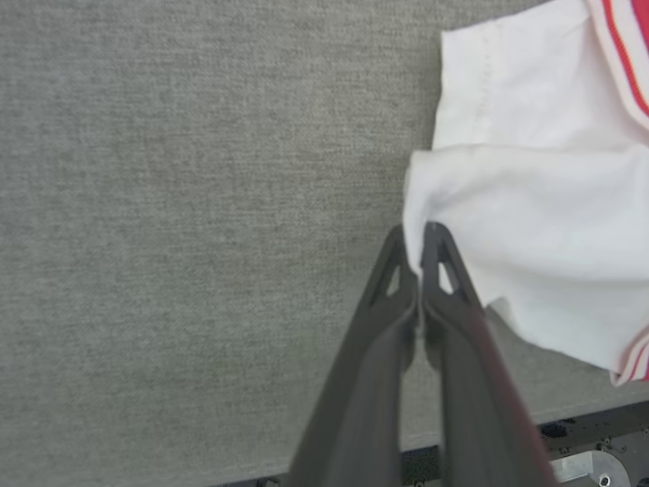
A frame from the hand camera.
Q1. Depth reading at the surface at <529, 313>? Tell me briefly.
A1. Roughly 141 millimeters.

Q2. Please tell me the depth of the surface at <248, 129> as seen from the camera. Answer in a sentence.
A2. It's roughly 127 millimeters from the lens.

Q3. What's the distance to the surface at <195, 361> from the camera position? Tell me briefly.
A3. 145 millimeters from the camera.

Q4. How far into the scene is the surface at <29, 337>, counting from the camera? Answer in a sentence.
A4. The surface at <29, 337> sits about 137 millimeters away.

